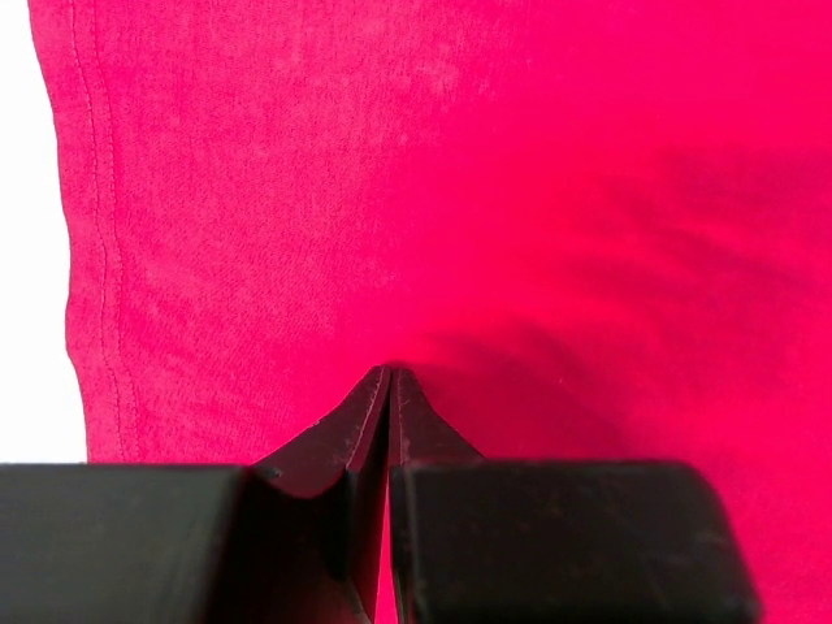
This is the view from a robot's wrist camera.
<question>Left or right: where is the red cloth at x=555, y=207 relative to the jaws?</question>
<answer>right</answer>
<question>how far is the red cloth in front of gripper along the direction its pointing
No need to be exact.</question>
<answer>2 centimeters</answer>
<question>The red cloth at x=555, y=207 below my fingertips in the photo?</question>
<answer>no</answer>
